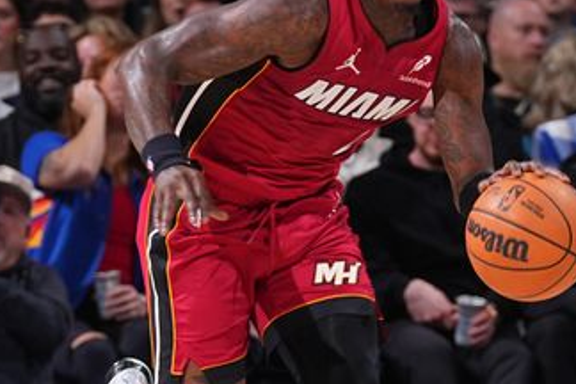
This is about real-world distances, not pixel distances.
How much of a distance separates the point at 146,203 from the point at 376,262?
6918 millimetres

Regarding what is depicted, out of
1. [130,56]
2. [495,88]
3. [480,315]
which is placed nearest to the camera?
[130,56]

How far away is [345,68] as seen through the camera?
10.5 meters

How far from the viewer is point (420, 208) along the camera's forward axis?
17.8 m

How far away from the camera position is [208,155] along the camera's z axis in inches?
431

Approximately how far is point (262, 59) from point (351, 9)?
0.75 feet

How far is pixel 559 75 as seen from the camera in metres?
19.8

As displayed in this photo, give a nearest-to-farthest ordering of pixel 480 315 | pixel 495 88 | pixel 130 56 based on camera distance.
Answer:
pixel 130 56 < pixel 480 315 < pixel 495 88

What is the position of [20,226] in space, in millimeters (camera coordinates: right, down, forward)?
(-935, 121, 16393)

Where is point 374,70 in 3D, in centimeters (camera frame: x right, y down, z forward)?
(19, -27, 1058)

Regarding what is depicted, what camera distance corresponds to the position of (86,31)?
19.0m

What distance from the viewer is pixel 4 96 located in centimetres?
1992

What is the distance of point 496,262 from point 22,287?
600cm

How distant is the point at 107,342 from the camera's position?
17027mm

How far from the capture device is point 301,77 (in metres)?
10.5

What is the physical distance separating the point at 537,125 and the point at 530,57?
79 centimetres

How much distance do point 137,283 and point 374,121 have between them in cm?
731

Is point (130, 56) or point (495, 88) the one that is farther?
point (495, 88)

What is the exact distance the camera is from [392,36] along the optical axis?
418 inches

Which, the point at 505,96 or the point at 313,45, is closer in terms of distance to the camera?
the point at 313,45

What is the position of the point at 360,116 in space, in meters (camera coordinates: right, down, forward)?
(0.17, -0.17, 10.78)

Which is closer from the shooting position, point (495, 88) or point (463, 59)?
point (463, 59)

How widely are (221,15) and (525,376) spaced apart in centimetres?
686
